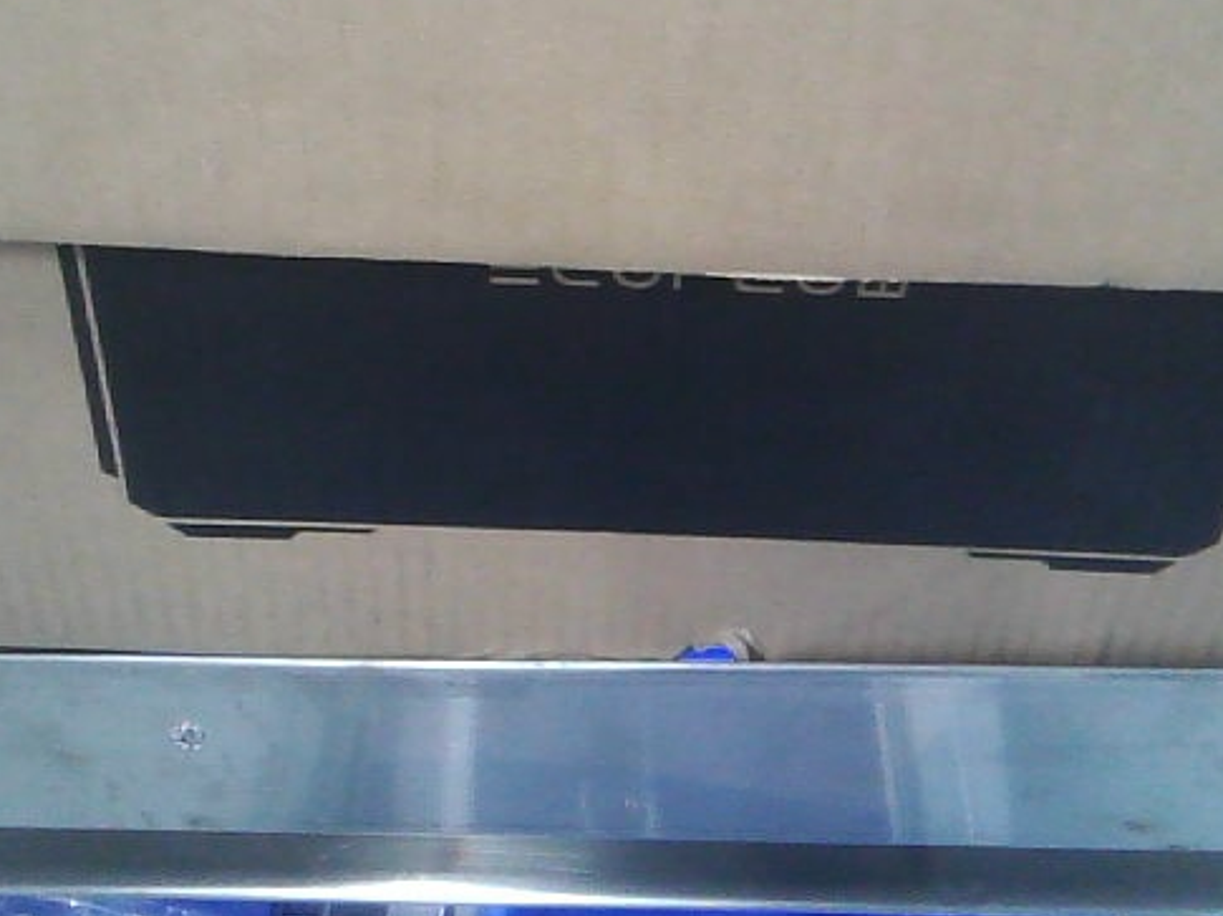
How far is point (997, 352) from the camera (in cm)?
25.5
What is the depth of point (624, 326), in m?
0.253
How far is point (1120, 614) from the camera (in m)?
0.291
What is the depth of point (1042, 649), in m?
0.298
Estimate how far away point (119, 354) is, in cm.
25.7
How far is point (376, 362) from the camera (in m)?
0.258
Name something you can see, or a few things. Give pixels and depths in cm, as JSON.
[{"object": "brown cardboard box black print", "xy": [172, 258], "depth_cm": 24.6}]
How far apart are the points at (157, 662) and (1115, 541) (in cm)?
22.8
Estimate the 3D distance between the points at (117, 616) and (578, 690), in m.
0.112
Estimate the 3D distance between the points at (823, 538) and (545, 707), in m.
0.081
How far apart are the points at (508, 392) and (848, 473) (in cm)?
7.7
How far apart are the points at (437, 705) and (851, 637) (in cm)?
10.2
